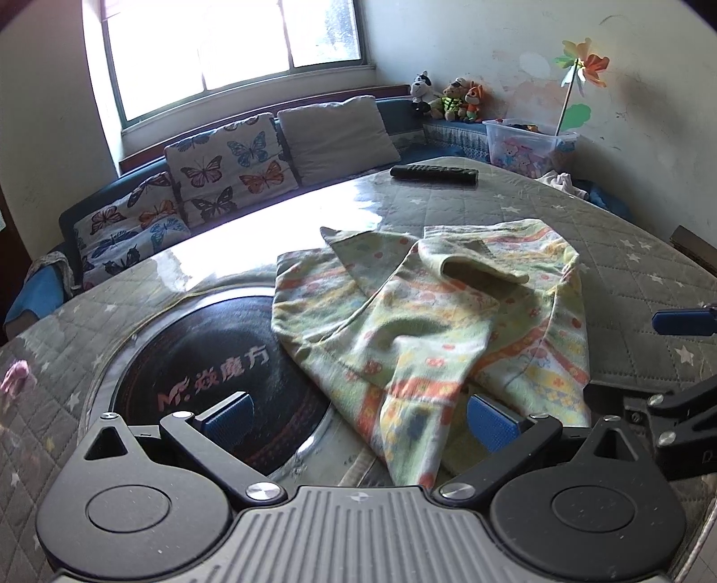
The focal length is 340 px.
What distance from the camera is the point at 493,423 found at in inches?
4.54

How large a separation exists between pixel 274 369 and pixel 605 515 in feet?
0.838

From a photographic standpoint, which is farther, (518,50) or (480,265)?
(518,50)

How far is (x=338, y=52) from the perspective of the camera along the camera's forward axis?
7.290ft

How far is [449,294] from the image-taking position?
10.29 inches

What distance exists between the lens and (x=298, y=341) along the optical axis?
26.3cm

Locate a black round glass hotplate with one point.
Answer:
(211,363)

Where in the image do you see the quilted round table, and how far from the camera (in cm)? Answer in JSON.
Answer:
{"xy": [628, 260], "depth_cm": 31.9}

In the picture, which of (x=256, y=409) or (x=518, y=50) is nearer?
(x=256, y=409)

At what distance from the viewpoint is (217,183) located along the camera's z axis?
4.876ft

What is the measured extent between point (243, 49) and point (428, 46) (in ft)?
4.662

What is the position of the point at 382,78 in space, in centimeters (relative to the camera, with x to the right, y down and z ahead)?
(16.3, -202.0, 231.1)

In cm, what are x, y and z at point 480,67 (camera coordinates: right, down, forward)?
(70.9, -149.8, 150.0)

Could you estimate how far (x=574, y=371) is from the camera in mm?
206

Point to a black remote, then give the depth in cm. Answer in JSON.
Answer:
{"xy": [433, 173], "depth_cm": 56.6}

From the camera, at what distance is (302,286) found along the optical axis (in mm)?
347

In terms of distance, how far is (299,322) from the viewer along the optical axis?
12.08 inches

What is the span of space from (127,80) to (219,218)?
163.2cm

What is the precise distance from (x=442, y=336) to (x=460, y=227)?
0.745 ft

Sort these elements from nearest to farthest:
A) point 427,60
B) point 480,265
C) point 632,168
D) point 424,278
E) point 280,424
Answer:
point 280,424
point 480,265
point 424,278
point 632,168
point 427,60
